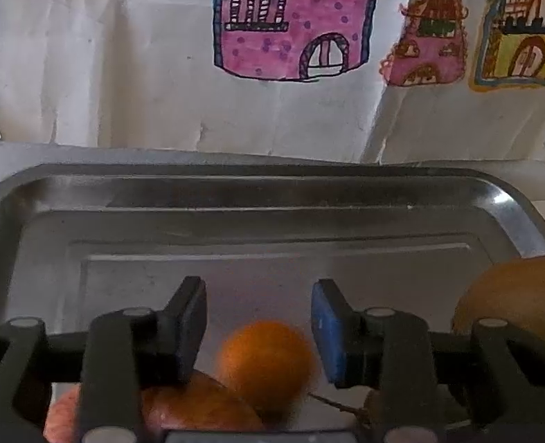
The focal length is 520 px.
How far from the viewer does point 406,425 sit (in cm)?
6.5

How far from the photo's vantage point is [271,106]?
242mm

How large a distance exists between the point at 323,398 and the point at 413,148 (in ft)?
0.495

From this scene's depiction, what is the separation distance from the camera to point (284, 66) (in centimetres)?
23.2

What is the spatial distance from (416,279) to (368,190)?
0.058 metres

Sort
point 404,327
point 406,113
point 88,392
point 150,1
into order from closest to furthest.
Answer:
point 88,392
point 404,327
point 150,1
point 406,113

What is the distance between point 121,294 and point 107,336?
0.424 ft

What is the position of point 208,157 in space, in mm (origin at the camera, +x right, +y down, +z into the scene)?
(-33, -32, 256)

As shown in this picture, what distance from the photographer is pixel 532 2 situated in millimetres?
239

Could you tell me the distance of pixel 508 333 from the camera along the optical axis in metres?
0.095

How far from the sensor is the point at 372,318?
0.111 meters

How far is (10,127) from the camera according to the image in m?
0.212

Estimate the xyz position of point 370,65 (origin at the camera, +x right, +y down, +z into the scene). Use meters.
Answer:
(0.048, -0.075, 0.238)

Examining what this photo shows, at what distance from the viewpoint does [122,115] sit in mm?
226

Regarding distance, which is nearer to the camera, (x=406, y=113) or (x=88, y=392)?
(x=88, y=392)

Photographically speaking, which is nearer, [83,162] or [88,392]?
[88,392]

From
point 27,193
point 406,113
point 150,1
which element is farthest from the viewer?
point 406,113

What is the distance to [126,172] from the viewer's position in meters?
0.249

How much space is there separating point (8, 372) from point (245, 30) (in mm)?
186

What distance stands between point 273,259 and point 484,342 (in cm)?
16.2

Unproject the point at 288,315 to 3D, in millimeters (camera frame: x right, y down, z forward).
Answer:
(7, 42, 225)

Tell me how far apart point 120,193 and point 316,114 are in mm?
105

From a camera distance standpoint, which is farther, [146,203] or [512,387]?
[146,203]
